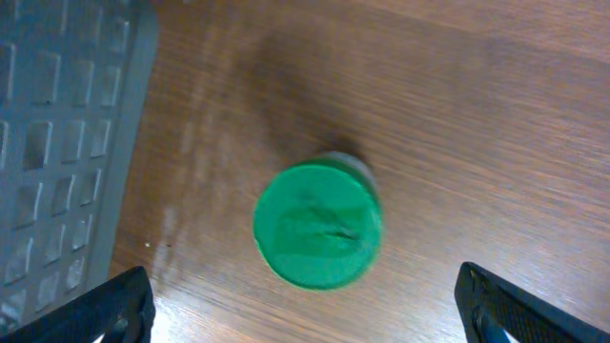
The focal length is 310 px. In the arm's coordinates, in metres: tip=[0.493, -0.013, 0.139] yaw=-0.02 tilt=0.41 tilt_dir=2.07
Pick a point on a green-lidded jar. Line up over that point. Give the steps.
Green-lidded jar: pixel (318, 228)
Going straight down, the gripper lands at: (329, 228)
Gap right in the image ≈ -0.005 m
Gap up in the image ≈ 0.000 m
Image right, in the arm's axes = (cos(yaw), sin(yaw)) = (cos(-0.02), sin(-0.02)) = (1.000, -0.020)
Image up, in the arm's axes = (-sin(yaw), cos(yaw)) = (0.020, 1.000)
Move = gap right × image right + gap up × image up = -0.005 × (1.000, -0.020) + 0.000 × (0.020, 1.000) = (-0.005, 0.000) m
Target = tip + move = (0.493, -0.013) + (-0.005, 0.000) = (0.488, -0.013) m
Length of the move = √((-0.005)² + 0.000²) = 0.005 m
Already lined up (within 0.02 m)? 0.005 < 0.02, so yes
